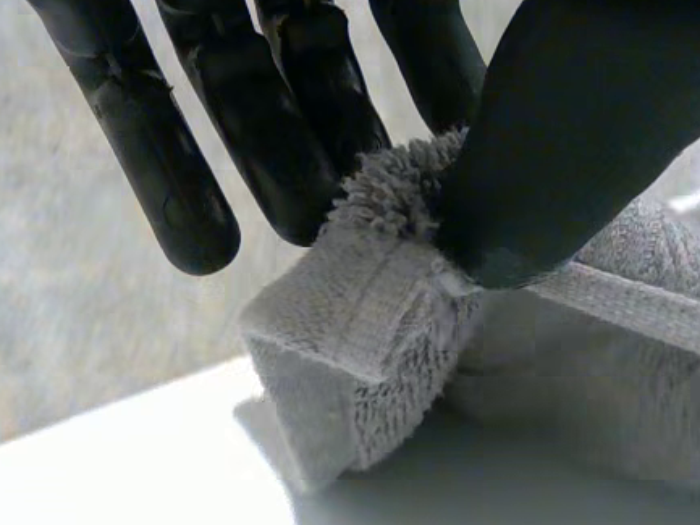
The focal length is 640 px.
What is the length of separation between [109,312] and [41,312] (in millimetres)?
53

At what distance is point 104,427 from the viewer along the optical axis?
49.2 centimetres

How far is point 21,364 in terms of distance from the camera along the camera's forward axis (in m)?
0.541

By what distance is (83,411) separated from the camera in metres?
0.554

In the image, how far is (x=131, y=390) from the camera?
56.1 cm

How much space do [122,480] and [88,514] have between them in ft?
0.102

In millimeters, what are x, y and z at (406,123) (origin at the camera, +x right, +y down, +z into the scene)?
(54, -131, 595)

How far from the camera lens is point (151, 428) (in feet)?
1.489

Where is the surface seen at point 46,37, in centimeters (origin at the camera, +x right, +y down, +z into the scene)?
(-24.6, -18.3, 52.1)

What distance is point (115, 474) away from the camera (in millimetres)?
389

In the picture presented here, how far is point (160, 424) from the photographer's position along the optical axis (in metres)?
0.455

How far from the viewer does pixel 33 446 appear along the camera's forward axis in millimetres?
507

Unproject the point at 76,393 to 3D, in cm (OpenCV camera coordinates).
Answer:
(-23.2, 11.1, 55.2)

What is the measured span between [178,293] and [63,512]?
23.4 cm

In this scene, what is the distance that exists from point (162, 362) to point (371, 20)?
0.360 meters

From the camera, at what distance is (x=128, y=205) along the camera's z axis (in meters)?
0.547

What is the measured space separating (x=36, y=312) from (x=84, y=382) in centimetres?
7.1

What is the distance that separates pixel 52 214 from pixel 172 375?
0.556 ft
